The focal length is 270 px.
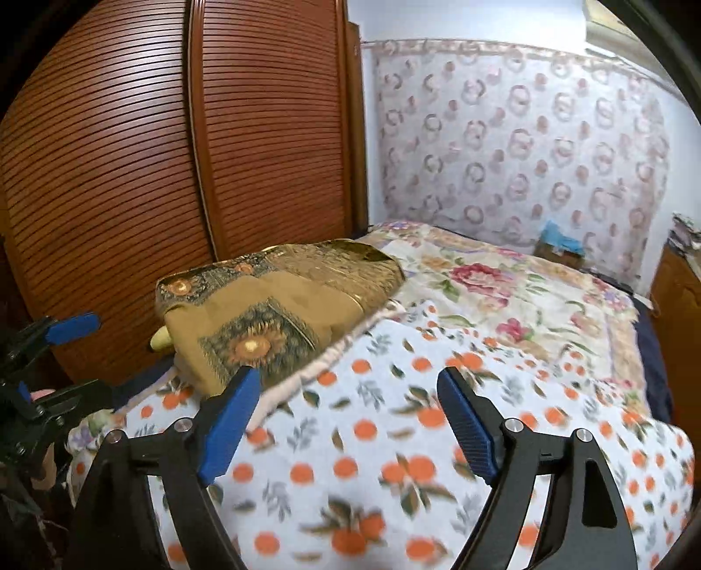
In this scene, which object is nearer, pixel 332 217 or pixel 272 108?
pixel 272 108

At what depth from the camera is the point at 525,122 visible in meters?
1.137

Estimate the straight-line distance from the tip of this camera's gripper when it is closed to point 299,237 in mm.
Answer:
1064

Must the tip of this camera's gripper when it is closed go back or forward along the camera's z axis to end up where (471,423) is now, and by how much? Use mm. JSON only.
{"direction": "back", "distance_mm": 49}

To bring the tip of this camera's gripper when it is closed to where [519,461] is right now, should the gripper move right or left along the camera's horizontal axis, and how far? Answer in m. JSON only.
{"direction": "right", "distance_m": 0.046}

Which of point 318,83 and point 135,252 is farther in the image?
point 318,83

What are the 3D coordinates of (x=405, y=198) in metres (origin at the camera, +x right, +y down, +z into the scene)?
(0.418, -0.759, 1.947)

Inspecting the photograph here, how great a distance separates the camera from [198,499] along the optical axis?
0.043 meters

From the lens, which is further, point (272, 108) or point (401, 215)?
point (401, 215)

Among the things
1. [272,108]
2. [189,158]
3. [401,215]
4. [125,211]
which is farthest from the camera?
[401,215]

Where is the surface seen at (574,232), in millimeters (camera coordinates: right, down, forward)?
(1419, -419, 1250)

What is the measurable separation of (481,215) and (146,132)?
73.31 inches

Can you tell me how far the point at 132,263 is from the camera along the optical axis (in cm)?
60.5

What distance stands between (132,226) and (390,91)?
186.9cm

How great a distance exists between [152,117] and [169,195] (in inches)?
10.37

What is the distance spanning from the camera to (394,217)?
208.5cm

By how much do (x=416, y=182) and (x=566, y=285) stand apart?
1.386 meters

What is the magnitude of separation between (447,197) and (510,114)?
2.527 feet

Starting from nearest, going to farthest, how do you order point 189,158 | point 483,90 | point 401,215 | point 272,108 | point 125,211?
1. point 125,211
2. point 189,158
3. point 272,108
4. point 483,90
5. point 401,215

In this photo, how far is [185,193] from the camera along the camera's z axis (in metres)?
0.681

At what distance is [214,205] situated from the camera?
0.759 meters

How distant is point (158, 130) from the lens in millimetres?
524

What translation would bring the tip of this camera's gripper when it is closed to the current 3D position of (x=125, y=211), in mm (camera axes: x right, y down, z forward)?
(-635, -282, 411)

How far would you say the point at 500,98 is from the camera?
3.766ft

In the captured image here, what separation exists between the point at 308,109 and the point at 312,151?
19.0cm

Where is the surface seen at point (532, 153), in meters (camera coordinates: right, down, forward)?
(1.121, -0.896, 1.214)

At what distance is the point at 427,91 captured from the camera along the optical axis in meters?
1.403
